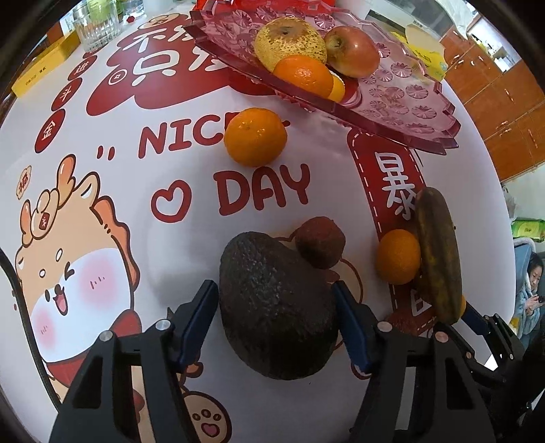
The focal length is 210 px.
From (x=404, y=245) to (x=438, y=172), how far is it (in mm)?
167

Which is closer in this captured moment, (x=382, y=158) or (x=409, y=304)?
(x=409, y=304)

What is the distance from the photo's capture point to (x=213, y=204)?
135 mm

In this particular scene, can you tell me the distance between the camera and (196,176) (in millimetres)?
136

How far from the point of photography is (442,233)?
104 millimetres

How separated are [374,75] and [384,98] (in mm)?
47

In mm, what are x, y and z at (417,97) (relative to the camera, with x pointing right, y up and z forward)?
(167, 153, 159)

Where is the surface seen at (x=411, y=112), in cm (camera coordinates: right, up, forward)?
(14.7, 12.4, 15.6)

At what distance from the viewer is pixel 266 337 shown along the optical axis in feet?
0.252

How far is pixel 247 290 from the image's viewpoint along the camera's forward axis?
0.086m

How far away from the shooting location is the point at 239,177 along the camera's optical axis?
0.142 m

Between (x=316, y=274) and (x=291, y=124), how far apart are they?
0.126 metres

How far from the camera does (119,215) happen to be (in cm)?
12.0

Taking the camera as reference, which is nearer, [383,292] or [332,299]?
[332,299]

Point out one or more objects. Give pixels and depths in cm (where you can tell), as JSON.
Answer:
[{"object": "yellow box", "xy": [41, 75]}, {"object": "pink glass fruit tray", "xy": [392, 98]}, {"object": "dark avocado", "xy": [275, 306], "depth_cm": 8.0}, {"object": "small brown fruit", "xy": [320, 241], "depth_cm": 11.6}, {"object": "loose orange", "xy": [255, 136], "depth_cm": 11.7}]

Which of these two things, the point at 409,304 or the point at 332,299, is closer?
the point at 332,299

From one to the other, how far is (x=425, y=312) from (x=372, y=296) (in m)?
0.077

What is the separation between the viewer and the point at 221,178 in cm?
14.0
